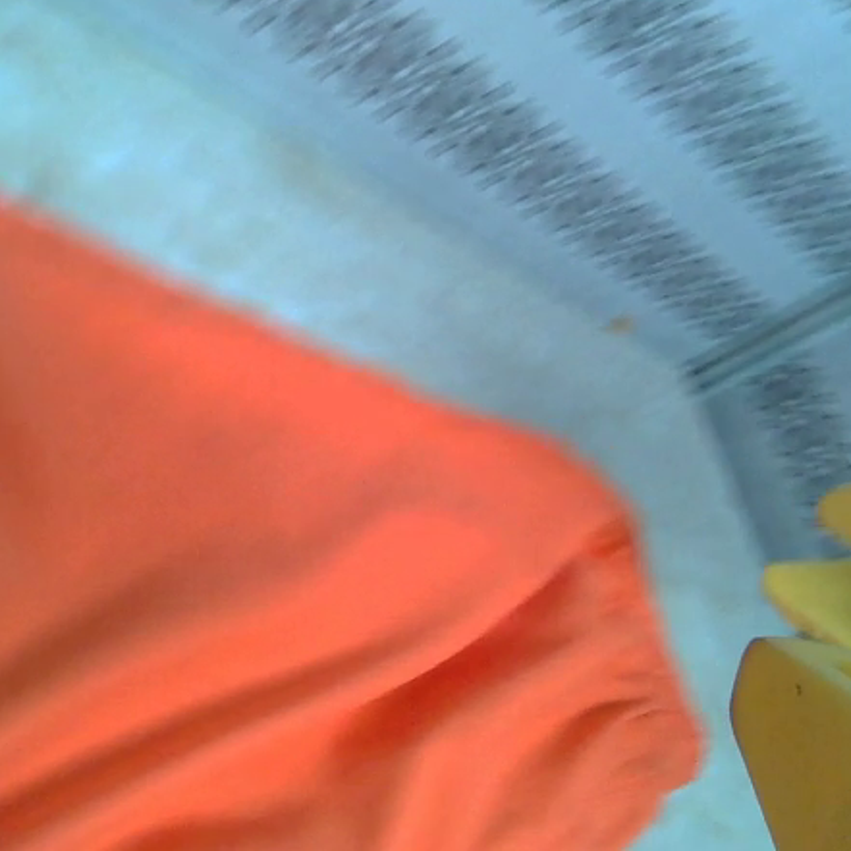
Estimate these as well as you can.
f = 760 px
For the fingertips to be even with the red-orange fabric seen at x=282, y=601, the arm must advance 16.8 centimeters.
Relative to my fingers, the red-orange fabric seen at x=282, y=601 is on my left.
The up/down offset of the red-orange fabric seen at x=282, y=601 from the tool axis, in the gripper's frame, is 13.7 centimeters down.
